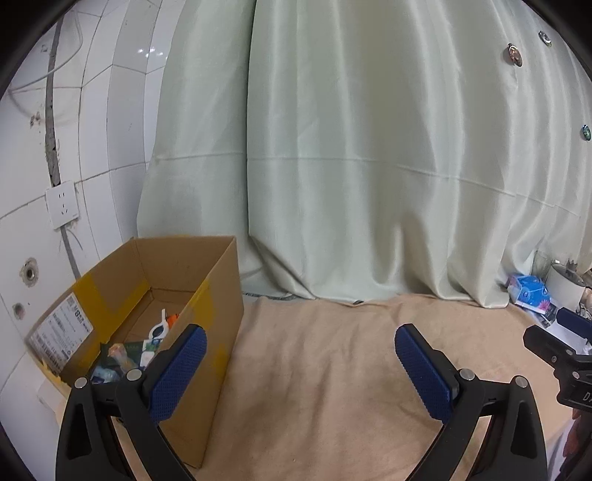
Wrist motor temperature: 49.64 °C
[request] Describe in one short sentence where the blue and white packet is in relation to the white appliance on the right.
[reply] The blue and white packet is next to the white appliance.
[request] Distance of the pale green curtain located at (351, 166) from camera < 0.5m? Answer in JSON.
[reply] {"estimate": true}
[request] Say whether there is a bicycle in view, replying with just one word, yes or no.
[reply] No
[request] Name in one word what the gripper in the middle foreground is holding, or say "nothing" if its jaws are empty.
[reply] Nothing
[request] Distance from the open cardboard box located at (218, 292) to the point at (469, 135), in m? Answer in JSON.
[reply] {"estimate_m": 0.525}
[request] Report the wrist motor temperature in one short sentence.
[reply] The wrist motor temperature is 49.64 °C.
